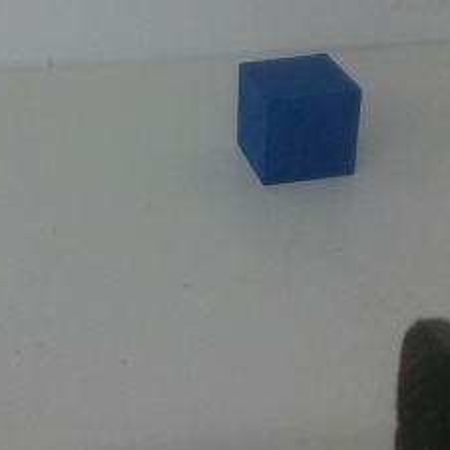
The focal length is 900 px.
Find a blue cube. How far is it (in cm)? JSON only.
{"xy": [299, 96], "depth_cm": 45.8}
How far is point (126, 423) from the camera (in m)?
0.34
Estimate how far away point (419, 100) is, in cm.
55.4
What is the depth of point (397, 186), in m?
0.47
